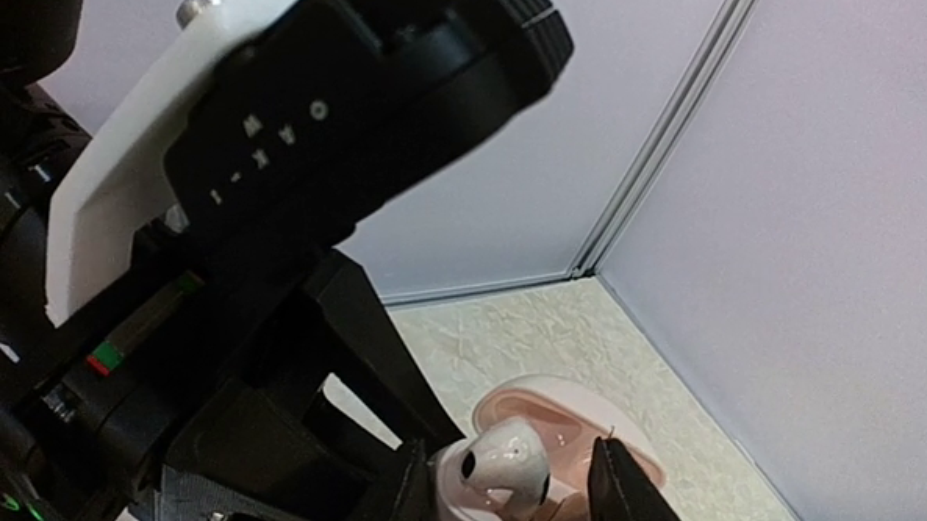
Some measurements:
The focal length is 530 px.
Is the gripper to the left of the charging case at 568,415 in the image?

yep

how far till the fingertips are even with the charging case
Report lengths in cm.

1.4 cm

Tell me how to nudge the arm so it's aiming right at the white earbud at 505,459. Report lengths in cm.

left 0.1 cm, up 0.1 cm

